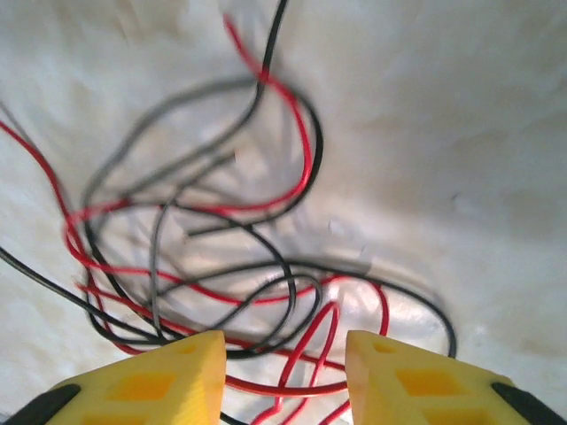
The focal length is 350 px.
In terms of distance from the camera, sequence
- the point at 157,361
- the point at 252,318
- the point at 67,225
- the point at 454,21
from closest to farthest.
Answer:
1. the point at 157,361
2. the point at 454,21
3. the point at 252,318
4. the point at 67,225

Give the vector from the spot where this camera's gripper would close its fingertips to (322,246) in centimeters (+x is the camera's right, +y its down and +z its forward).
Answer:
(1.7, -2.2, 6.5)

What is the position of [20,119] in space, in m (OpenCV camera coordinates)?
(-0.147, -0.054, 0.193)

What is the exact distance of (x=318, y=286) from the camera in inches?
6.36

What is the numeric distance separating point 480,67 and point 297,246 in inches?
3.99

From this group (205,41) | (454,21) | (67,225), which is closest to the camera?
(454,21)

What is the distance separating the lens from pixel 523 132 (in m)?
0.13

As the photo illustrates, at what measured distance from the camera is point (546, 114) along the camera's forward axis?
0.406 ft

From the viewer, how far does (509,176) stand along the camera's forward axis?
131 mm

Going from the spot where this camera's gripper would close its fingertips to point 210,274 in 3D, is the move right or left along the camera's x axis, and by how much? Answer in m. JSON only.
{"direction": "left", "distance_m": 0.038}

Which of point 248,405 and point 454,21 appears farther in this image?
point 248,405

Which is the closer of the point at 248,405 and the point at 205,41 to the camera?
the point at 205,41

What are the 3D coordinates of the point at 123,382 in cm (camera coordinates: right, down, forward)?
(-3.1, 3.2, 6.6)

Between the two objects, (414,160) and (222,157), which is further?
(222,157)

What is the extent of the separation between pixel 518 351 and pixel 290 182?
120 millimetres

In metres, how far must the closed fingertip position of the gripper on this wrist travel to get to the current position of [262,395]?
0.11

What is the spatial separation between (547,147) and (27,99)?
247 millimetres

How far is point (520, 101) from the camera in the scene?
4.93 inches

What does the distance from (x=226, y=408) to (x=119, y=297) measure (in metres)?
0.09

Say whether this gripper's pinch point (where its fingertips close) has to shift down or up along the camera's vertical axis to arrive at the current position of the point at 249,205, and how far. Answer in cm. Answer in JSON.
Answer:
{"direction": "up", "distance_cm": 4.0}

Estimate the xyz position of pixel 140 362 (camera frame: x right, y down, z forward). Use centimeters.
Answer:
(-3.0, 3.0, 7.2)

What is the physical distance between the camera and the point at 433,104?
13.3 cm

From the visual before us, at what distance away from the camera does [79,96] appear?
178 mm

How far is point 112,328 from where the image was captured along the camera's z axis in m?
0.21

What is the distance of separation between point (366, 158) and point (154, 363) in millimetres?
110

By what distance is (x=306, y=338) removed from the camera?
16.6cm

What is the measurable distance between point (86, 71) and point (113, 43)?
2.2cm
